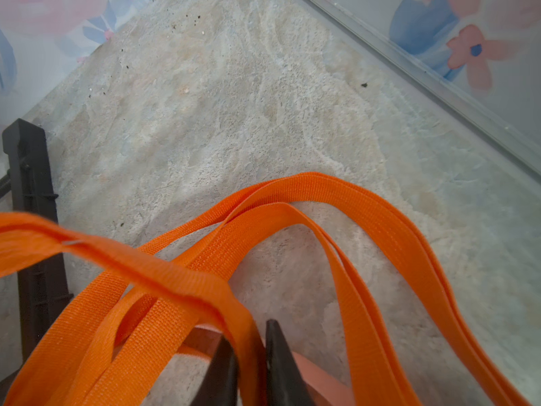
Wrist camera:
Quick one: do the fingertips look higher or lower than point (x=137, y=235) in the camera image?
lower
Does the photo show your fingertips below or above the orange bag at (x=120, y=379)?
above
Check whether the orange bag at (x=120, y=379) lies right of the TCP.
no
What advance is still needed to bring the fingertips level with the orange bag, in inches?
0.3 inches
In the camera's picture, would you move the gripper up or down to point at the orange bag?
down
